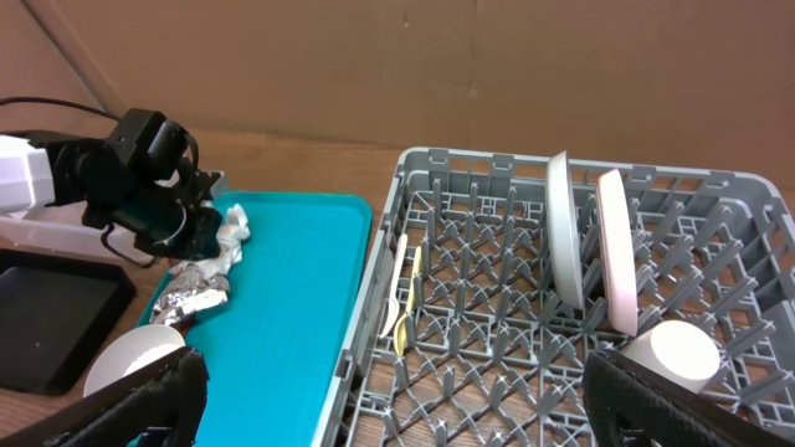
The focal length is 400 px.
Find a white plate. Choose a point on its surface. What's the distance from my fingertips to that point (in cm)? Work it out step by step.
Where the fingertips would meet: pixel (392, 370), depth ≈ 9.5 cm
White plate: pixel (562, 212), depth ≈ 39.1 cm
Forward = object depth - fingertip depth = 39.1 - 9.5 = 29.6 cm
Right of the fingertips ≈ 16.4 cm
Down from the fingertips ≈ -4.4 cm
Distance = sqrt(forward^2 + right^2 + down^2) = sqrt(29.6^2 + 16.4^2 + (-4.4)^2) = 34.1 cm
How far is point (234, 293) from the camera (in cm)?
59.4
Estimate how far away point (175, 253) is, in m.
0.504
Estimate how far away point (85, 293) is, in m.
0.619
